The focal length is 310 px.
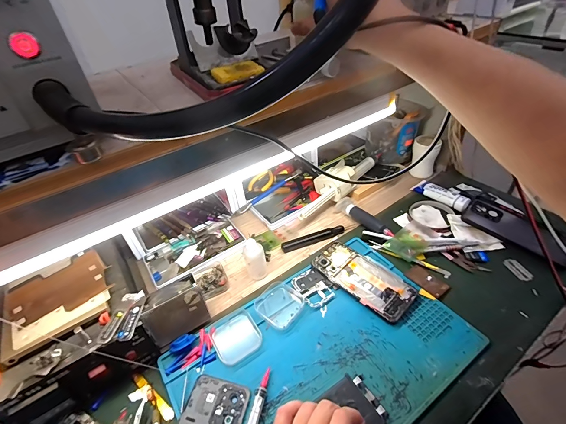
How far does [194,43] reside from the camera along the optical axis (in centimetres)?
34.7

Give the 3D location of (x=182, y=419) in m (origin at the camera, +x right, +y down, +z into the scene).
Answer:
(-0.118, 0.245, 0.359)

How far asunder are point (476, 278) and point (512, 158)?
288 millimetres

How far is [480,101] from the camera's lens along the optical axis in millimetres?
261

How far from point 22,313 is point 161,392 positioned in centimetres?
19.9

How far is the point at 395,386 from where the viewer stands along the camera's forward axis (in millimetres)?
373

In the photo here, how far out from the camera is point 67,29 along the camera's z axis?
94.9cm

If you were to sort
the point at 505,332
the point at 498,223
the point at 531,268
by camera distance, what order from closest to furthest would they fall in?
1. the point at 505,332
2. the point at 531,268
3. the point at 498,223

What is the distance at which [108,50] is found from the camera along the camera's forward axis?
1056 millimetres

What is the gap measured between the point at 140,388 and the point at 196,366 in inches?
3.00

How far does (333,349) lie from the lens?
1.360 ft

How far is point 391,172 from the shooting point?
0.695 m

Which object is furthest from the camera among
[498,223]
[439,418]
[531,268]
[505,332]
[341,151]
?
[341,151]

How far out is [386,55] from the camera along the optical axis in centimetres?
31.2

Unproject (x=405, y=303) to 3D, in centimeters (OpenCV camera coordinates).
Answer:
(17.9, 13.4, 44.5)

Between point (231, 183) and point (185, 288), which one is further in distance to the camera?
point (231, 183)

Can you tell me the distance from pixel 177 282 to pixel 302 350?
0.196 meters

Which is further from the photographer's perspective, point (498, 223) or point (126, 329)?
point (498, 223)

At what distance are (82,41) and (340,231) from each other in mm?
1043

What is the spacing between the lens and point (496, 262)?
498 millimetres

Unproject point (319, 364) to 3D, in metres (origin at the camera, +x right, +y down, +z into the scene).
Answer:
(0.048, 0.201, 0.401)

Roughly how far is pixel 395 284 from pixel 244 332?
0.239 m

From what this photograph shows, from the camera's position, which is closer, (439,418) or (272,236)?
(439,418)
